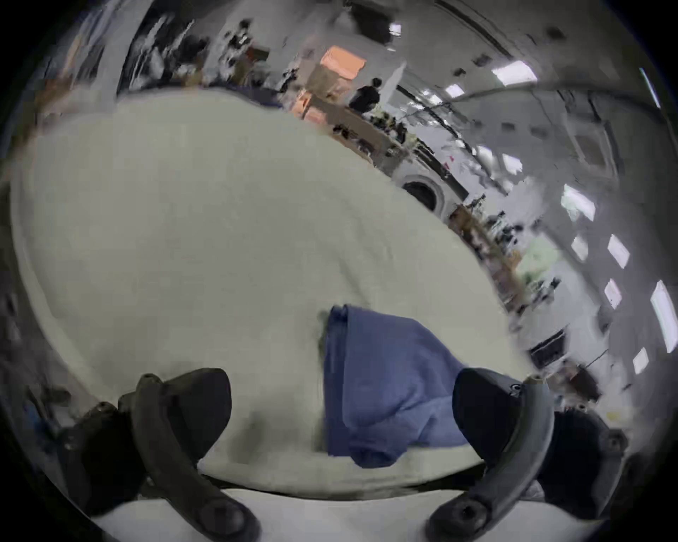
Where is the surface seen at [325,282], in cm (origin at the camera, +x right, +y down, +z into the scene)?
(-1.5, 1.2, 21.4)

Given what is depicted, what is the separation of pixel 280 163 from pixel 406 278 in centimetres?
30.5

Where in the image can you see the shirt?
(382, 385)

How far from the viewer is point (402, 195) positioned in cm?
76.9

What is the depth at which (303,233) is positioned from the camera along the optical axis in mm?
241

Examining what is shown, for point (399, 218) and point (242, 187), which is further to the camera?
point (399, 218)

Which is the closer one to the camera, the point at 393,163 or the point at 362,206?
the point at 362,206

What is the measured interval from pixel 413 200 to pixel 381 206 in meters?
0.487

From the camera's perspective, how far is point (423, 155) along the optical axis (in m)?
1.187

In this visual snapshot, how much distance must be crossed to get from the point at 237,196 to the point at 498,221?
605.0 centimetres

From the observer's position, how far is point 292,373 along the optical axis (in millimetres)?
137

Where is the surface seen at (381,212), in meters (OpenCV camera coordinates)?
(0.101, -0.142, 0.458)

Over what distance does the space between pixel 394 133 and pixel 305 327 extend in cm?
291.6

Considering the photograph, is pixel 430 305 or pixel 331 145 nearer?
pixel 430 305

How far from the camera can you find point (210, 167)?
0.210 metres

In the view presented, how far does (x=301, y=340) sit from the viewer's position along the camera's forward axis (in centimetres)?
15.8

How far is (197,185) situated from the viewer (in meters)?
0.182

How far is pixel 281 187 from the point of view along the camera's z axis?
0.907ft
